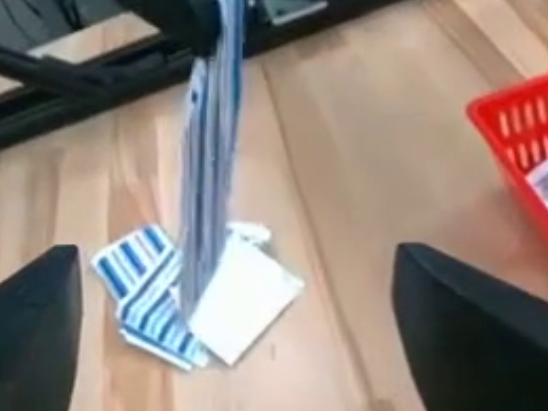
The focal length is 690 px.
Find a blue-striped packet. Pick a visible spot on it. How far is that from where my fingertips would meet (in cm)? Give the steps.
Where the fingertips would meet: pixel (253, 279), depth: about 10.9 cm
Blue-striped packet: pixel (129, 260), depth: about 45.9 cm
Ahead = object depth - fingertip depth = 45.9 - 10.9 = 35.0 cm
Right of the fingertips: about -4.9 cm
Down from the fingertips: about 4.7 cm
Distance = sqrt(ahead^2 + right^2 + down^2) = sqrt(35.0^2 + (-4.9)^2 + 4.7^2) = 35.7 cm
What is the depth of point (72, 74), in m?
0.617
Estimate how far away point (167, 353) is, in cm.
39.0
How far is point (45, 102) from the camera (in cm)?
64.6
